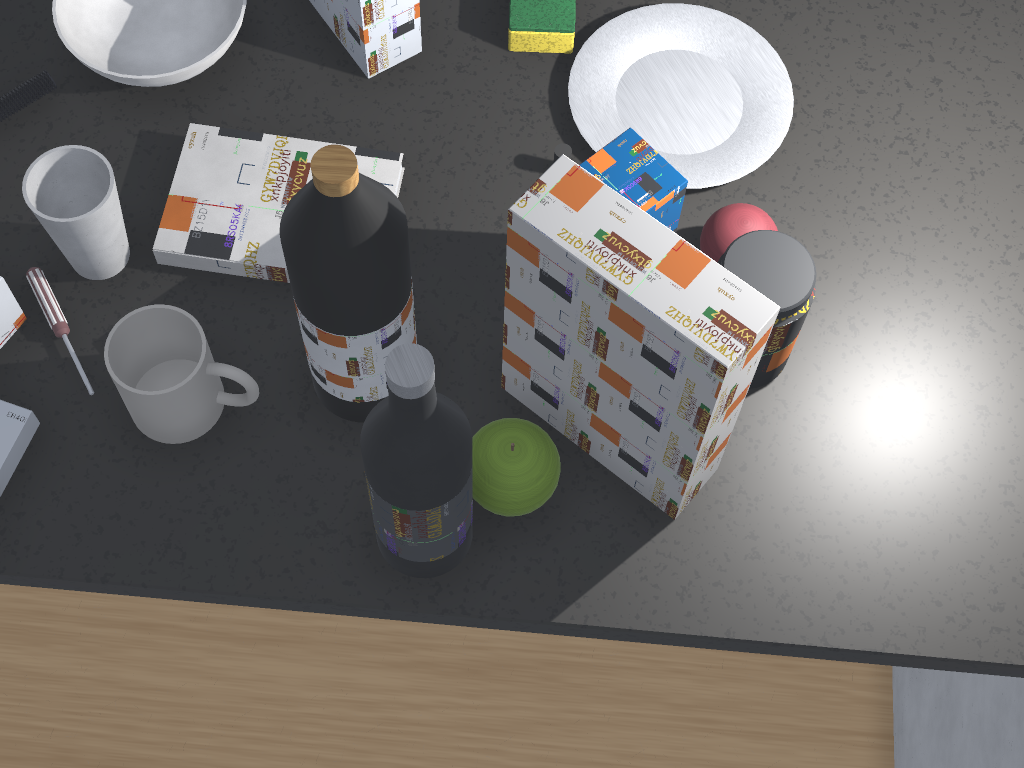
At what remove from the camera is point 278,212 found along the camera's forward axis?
4.195 ft

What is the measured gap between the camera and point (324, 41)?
4.546 ft

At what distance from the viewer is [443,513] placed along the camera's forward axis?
41.31 inches

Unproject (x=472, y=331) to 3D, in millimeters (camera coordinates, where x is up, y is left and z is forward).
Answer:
(44, 33, 1260)

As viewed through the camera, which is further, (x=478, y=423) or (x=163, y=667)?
(x=163, y=667)

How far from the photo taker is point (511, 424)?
45.43 inches

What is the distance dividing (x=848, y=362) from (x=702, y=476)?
7.30 inches

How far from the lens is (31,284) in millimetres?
1259

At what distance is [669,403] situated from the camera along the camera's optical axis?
103.8 centimetres

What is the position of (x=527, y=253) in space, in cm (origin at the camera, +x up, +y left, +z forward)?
(8.9, -1.1, 101.7)

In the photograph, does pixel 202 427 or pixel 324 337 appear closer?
pixel 324 337

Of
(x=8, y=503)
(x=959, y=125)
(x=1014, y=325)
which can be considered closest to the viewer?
(x=8, y=503)

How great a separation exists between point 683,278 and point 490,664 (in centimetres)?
105.3

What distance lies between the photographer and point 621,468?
1.188m

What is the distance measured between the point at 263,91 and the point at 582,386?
454 mm

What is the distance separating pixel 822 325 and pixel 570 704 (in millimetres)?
801

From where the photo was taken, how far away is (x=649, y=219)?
38.83 inches

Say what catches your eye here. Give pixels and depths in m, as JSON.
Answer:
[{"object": "bottle", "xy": [348, 280], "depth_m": 1.011}, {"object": "cup", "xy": [74, 194], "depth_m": 1.243}]
